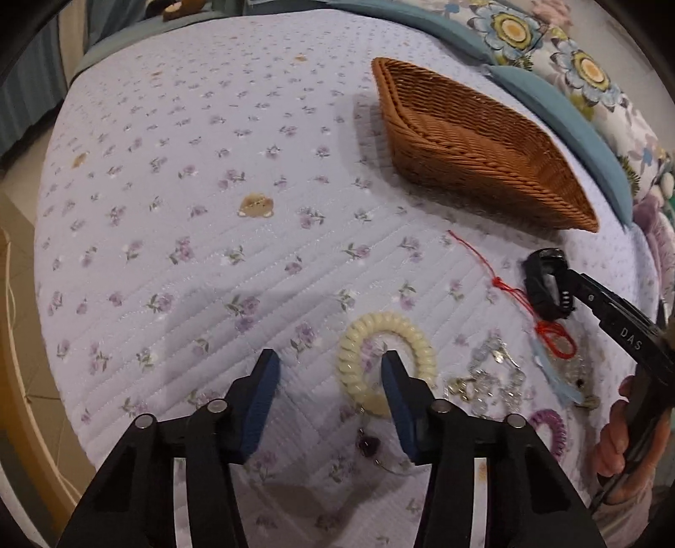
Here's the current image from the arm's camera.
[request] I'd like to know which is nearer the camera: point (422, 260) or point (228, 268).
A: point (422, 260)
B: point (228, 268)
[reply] B: point (228, 268)
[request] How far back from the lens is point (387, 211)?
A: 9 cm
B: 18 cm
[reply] B: 18 cm
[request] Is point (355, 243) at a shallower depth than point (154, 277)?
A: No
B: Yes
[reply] A: No
